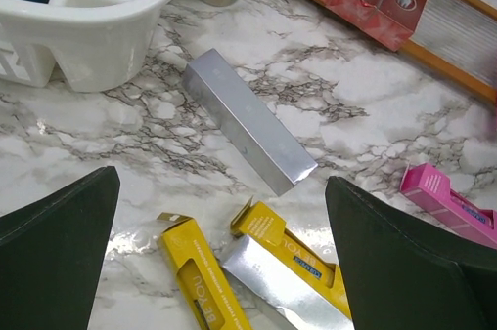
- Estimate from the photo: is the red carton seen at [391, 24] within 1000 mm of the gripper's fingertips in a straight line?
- Yes.
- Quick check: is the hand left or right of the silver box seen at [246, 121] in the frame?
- Left.
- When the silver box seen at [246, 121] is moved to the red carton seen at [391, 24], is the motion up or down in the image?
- Up.
